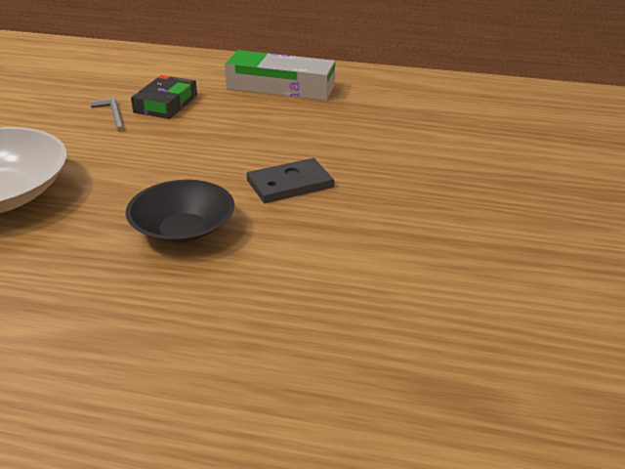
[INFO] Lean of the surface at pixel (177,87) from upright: 89°
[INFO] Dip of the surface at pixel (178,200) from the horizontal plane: 40°
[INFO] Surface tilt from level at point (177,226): 0°
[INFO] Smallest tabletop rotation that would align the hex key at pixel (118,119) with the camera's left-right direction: 71°
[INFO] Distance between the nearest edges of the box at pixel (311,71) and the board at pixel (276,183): 13.8 centimetres
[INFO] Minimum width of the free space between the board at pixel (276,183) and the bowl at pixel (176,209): 3.3 centimetres
